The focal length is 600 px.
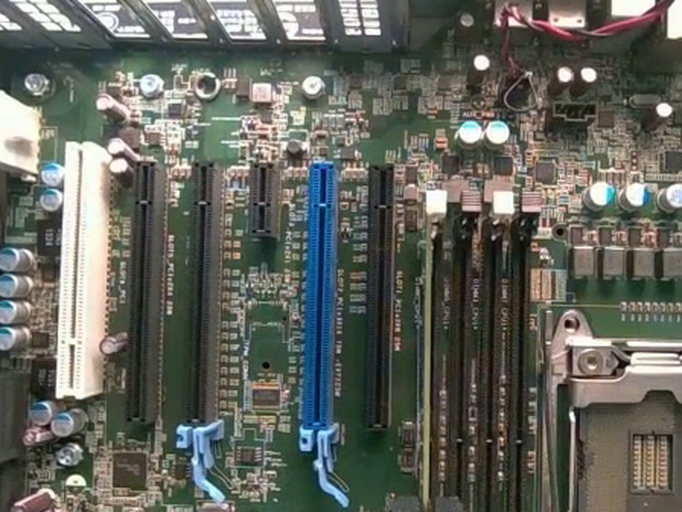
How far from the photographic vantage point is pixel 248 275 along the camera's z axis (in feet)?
0.710

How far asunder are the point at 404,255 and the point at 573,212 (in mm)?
62

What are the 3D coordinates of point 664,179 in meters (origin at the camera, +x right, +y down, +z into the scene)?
(0.115, -0.028, 0.204)

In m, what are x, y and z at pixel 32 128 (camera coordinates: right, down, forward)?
(-0.108, -0.044, 0.222)

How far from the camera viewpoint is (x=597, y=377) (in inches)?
7.75

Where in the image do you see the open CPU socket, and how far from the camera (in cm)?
[650,454], 19.5 cm

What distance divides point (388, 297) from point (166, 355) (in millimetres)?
81

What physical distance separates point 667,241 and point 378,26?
0.408ft

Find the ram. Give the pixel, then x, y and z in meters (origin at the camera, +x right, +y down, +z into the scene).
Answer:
[428,352], at (0.030, 0.033, 0.203)

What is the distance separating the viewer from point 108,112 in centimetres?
21.7

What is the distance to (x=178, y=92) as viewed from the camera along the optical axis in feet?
0.737

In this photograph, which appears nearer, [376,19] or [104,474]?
[376,19]

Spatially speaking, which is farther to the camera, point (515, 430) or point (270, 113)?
point (270, 113)

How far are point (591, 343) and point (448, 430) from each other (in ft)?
0.190

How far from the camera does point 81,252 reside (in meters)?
0.208

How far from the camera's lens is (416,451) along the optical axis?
20.5cm

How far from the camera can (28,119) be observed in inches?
8.69

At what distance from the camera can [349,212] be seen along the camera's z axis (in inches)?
8.46
